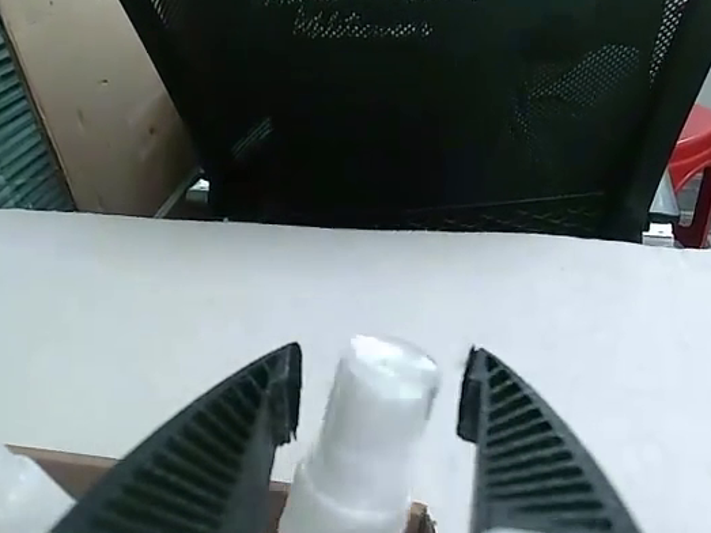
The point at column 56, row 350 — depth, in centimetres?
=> 33.7cm
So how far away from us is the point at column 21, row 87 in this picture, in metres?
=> 0.968m
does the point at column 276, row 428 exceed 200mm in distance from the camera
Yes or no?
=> No
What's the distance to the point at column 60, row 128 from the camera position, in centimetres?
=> 102.6cm
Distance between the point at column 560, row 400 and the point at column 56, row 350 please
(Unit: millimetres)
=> 267mm
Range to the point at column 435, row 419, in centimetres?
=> 28.2cm
